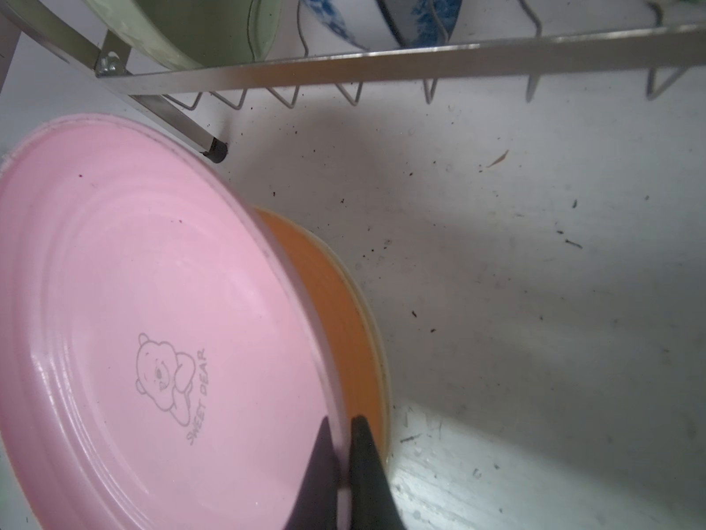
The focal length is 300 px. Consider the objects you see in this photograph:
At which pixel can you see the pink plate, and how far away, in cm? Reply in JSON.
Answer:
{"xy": [129, 298], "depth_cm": 13.5}

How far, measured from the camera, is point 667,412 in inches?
4.78

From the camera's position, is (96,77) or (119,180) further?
(96,77)

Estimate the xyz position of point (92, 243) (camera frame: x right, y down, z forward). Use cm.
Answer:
(-12.0, -0.9, 13.3)

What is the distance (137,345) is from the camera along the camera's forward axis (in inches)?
5.47

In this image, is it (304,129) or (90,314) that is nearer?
(90,314)

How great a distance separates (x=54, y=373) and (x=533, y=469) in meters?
0.24

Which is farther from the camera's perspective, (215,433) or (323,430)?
(215,433)

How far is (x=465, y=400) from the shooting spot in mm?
145

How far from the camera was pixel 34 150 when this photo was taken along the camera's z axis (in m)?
0.11

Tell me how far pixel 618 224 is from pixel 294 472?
167 mm

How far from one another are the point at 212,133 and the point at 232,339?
7.15 inches

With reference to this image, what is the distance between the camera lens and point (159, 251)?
123mm

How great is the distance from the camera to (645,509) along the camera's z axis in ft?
0.39

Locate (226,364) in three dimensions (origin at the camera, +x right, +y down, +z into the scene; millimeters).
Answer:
(-52, 38, 120)

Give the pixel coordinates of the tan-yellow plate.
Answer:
[331,294]

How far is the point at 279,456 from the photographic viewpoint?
0.11 metres

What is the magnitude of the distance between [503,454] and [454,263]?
3.32 inches

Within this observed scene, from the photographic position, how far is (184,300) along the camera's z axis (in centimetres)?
12.3
